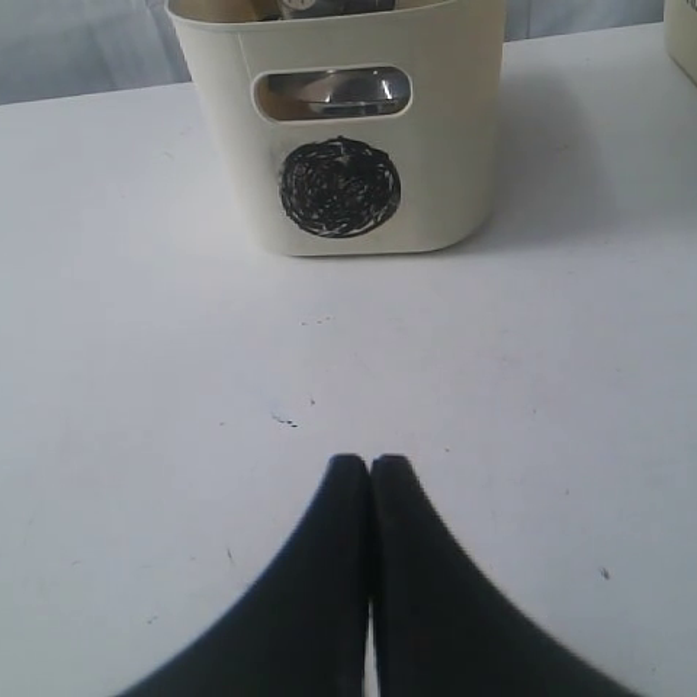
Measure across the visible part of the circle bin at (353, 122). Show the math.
Physical size ≈ 15.3 cm
Edge pixels: (212, 127), (495, 127)
Apparent size = 495 - 212 = 283 px
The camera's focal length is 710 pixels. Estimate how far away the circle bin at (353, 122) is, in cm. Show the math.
Distance = focal length × physical size / apparent size = 710 × 15.3 / 283 = 38.4 cm
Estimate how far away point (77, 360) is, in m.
0.386
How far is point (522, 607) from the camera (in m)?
0.249
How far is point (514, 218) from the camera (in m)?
0.445
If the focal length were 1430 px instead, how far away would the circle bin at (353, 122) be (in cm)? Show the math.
Distance = focal length × physical size / apparent size = 1430 × 15.3 / 283 = 77.3 cm
